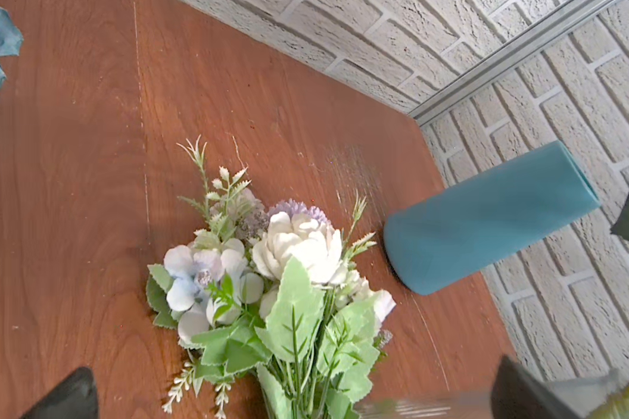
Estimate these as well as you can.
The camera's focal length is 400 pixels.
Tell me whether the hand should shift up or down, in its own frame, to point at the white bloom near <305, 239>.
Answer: Down
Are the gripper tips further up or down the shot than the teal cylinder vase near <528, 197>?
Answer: Down
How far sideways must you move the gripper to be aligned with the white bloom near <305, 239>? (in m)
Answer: Right: 0.007 m
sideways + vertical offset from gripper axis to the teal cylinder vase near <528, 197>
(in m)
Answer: Right: 0.233 m and down: 0.126 m
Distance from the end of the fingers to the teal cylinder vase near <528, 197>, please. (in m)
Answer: About 0.381 m
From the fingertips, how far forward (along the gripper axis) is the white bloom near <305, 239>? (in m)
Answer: About 0.127 m
